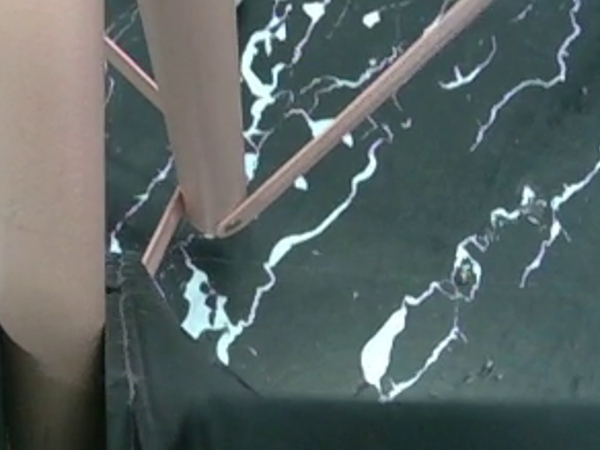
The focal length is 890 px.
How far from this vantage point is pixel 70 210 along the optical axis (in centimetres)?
9.7

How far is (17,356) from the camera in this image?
10.7cm

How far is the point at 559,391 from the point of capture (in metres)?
0.29

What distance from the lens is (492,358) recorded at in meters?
0.29

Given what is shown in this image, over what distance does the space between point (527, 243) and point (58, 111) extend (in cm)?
23.6

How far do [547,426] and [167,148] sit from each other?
0.29 metres

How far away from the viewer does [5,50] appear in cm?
8.6

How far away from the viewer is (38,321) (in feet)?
0.34

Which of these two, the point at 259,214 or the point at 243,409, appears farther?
the point at 259,214

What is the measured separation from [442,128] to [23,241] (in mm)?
239

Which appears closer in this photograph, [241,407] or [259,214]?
[241,407]

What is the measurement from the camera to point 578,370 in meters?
0.29

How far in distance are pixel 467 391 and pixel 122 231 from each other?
0.12m

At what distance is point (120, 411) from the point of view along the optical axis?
0.08 m

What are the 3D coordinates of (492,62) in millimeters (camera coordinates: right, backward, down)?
(65, -330, -57)

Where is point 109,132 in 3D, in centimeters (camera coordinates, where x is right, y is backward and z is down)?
(-6.9, -31.8, -3.4)

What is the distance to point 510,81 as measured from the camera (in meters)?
0.33

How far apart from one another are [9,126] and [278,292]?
0.21 m

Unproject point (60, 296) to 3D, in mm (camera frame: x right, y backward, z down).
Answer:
(-28, -102, 9)
